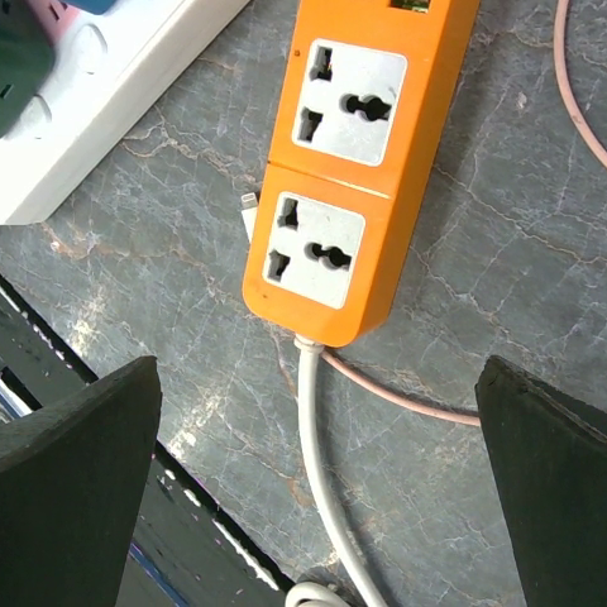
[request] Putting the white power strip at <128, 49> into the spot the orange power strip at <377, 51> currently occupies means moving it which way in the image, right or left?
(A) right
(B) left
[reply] A
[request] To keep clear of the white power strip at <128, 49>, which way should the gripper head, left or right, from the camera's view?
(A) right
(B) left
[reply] A
